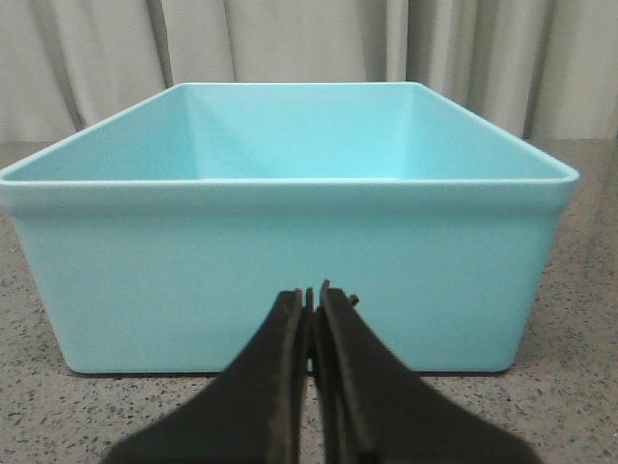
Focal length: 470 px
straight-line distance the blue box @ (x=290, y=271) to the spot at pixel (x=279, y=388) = 5.2 in
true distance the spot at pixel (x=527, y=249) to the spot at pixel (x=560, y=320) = 4.1 in
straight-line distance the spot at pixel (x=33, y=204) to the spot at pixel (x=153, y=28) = 20.1 in
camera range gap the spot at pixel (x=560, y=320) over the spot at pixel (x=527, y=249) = 3.0 in
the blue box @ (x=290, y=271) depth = 8.0 in
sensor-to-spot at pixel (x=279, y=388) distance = 2.8 in
